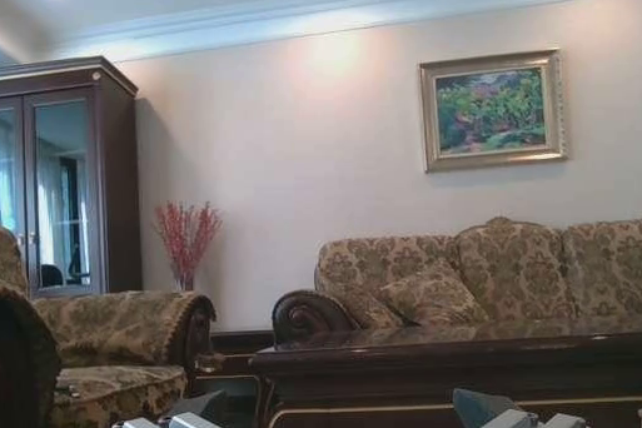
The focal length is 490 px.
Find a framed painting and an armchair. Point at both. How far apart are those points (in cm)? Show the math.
Framed painting: pixel (491, 108), depth ≈ 285.0 cm
Armchair: pixel (23, 381), depth ≈ 82.6 cm
Gap across the image ≈ 193.1 cm
Depth gap = 285.0 - 82.6 = 202.4 cm
Total distance = √(gap across the image² + depth gap²) = √(193.1² + 202.4²) = 279.7 cm
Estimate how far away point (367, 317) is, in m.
2.098
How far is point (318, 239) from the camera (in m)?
2.947
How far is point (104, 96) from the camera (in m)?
2.786
